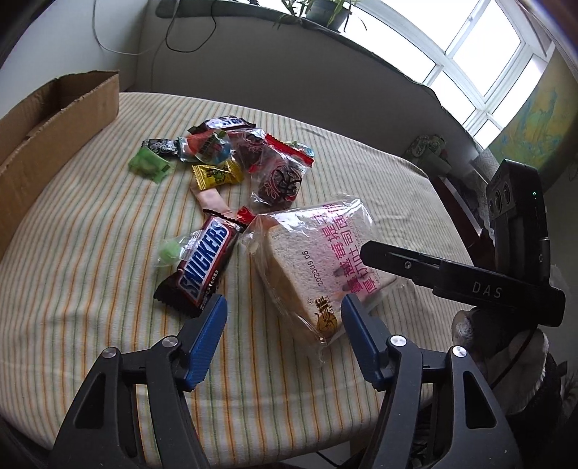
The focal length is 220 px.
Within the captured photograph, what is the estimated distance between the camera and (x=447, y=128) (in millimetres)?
683

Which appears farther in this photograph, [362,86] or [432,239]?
[362,86]

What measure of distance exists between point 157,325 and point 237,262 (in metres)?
0.07

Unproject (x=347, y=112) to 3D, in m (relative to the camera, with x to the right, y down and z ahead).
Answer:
(0.219, -0.446, 0.666)

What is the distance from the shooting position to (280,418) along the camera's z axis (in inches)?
4.16

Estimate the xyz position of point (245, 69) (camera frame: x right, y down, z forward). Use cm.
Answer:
(-11.6, -51.0, 51.4)

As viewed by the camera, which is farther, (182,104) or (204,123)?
(182,104)

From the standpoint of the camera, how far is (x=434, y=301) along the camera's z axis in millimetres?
215

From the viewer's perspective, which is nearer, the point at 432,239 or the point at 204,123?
the point at 204,123

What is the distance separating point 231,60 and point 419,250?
0.68 metres

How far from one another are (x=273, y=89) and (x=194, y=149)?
550 millimetres

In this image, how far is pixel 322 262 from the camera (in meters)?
0.14

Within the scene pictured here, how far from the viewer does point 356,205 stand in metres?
0.18

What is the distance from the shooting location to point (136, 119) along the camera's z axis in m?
0.20

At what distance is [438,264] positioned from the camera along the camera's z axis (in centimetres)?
10.8

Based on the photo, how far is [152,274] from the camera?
0.13 m

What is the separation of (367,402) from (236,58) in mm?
772

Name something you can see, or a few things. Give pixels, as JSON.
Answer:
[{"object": "striped tablecloth", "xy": [90, 231]}, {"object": "potted plant", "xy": [325, 14]}, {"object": "open cardboard box", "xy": [47, 122]}]
